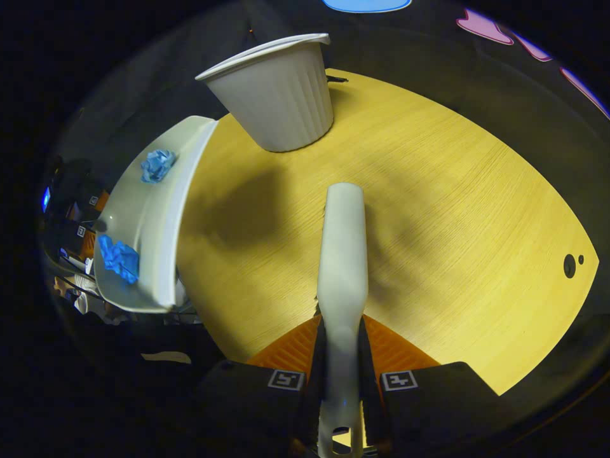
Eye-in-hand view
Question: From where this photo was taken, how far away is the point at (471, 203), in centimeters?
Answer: 16.8 cm

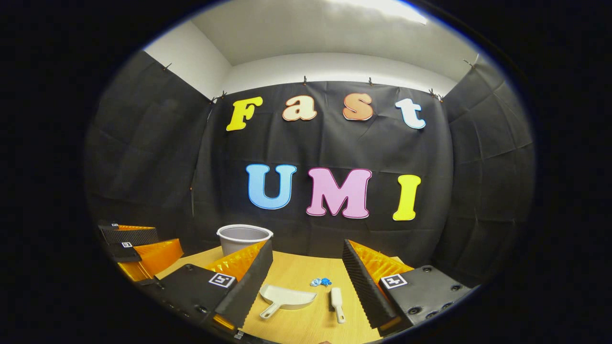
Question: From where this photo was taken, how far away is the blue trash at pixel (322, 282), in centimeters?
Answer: 48.0 cm

